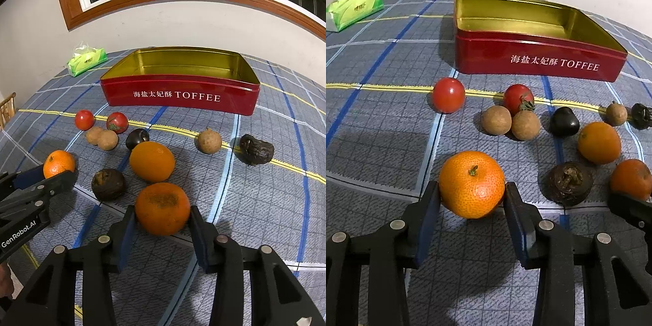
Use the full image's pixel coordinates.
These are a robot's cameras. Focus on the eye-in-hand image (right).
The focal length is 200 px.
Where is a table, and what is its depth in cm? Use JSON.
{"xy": [339, 142], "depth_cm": 15.4}
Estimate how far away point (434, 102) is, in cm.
16.5
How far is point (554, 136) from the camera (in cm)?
16.5
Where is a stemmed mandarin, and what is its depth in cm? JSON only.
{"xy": [471, 183], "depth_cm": 10.3}
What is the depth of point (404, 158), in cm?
14.9
